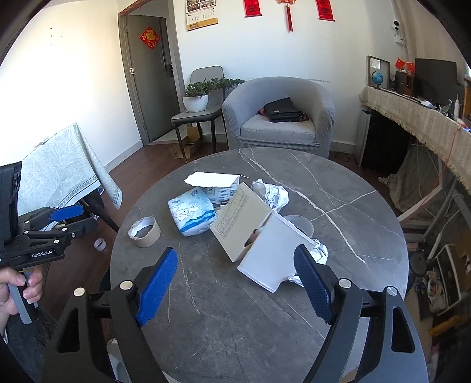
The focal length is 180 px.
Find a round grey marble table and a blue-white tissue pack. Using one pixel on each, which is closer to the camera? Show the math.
Round grey marble table: at (224, 318), depth ≈ 15.7 cm
Blue-white tissue pack: at (193, 211), depth ≈ 24.7 cm
Comparison: 15.7 < 24.7
Closer to the camera: round grey marble table
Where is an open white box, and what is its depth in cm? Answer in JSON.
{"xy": [259, 244], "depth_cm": 16.9}
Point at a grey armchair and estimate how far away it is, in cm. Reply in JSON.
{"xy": [279, 131], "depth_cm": 102.2}
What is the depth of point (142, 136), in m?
2.175
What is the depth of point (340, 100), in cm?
122.2
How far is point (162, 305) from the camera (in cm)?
16.9
